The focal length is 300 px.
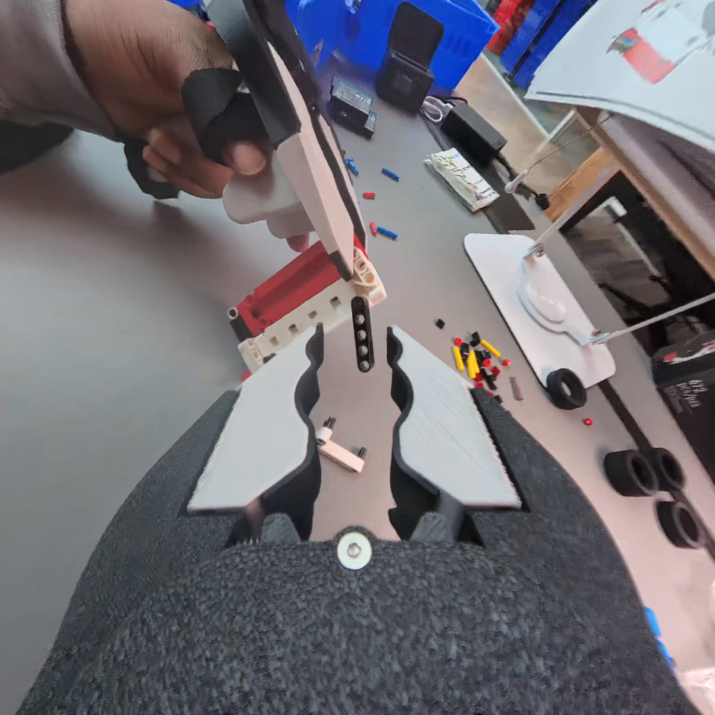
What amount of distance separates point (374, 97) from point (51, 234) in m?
0.460

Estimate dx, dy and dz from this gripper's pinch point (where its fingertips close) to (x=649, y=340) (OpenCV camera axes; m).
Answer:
(1.900, -0.098, 1.801)

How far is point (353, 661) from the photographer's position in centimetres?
4.0

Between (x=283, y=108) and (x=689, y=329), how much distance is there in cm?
249.2

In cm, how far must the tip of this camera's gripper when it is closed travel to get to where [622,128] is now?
28.5

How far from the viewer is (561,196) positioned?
2.142 meters

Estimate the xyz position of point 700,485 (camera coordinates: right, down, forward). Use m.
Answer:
(0.415, 0.155, 0.363)

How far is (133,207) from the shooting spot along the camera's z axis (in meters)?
0.216

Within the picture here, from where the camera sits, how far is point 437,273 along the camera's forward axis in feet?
1.075

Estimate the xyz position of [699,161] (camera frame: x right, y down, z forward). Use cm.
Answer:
(23.2, -13.4, 20.4)

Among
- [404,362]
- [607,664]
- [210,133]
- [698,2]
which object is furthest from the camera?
[698,2]

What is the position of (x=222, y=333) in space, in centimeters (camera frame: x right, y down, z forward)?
(-9.2, -1.6, 20.3)

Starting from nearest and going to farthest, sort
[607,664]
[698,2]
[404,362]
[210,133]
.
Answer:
[607,664], [404,362], [210,133], [698,2]

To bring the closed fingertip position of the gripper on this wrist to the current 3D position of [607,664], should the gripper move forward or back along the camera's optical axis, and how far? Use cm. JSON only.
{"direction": "back", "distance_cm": 11.2}

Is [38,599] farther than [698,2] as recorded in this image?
No

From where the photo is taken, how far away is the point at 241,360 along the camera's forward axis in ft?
0.658

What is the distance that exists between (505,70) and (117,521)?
18.289 ft

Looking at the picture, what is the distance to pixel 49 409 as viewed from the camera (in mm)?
151

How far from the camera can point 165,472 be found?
2.70 inches

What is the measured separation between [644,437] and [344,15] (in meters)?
0.658

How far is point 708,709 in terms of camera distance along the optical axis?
0.714 feet

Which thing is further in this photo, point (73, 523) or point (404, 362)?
point (73, 523)

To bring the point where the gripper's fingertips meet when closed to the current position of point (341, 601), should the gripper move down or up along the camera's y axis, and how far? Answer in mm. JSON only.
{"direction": "down", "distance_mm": 52}

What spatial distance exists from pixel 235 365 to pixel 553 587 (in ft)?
0.622

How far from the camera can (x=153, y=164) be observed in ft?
0.573

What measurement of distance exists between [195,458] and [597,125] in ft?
1.265

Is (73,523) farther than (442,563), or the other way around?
(73,523)
